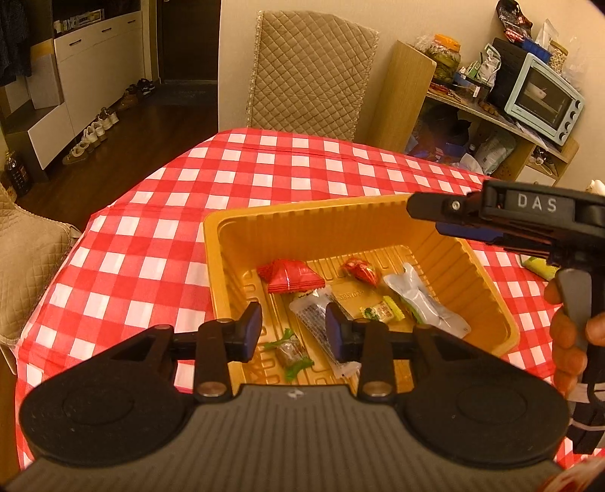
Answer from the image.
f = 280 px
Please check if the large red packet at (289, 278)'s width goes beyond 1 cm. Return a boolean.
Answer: true
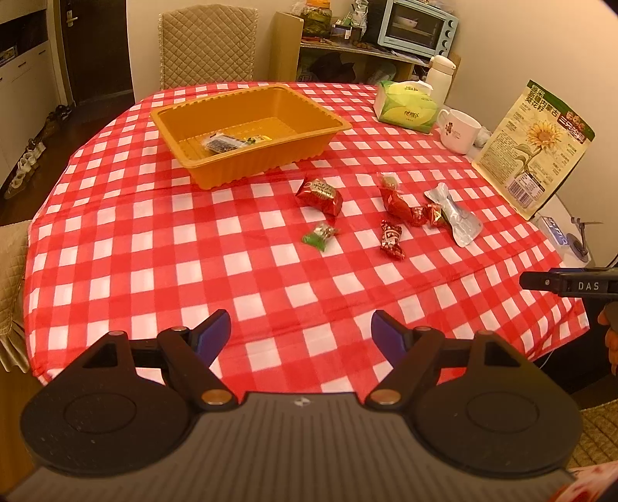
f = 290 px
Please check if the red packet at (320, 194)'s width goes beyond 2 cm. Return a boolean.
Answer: true
